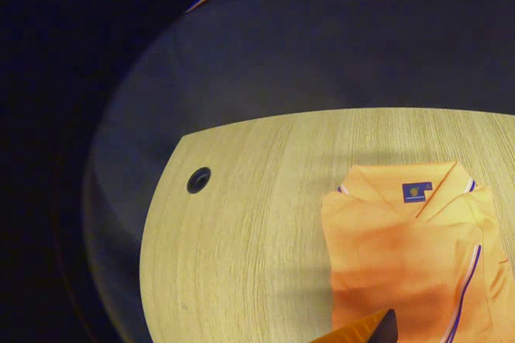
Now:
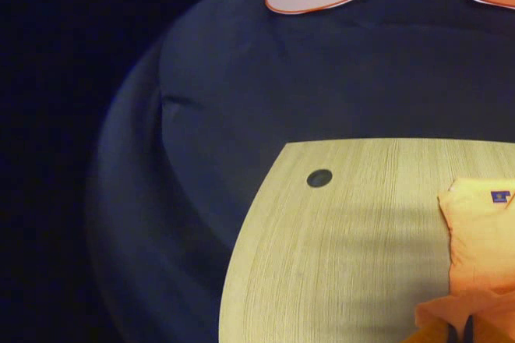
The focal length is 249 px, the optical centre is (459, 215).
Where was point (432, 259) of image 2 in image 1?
[308, 296]
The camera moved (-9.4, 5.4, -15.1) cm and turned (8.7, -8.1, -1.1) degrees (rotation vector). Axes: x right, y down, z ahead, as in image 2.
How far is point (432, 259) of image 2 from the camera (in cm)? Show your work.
Same point in image 1: (308, 296)
Lens distortion: too large to triangulate
Depth ≈ 37.8 cm
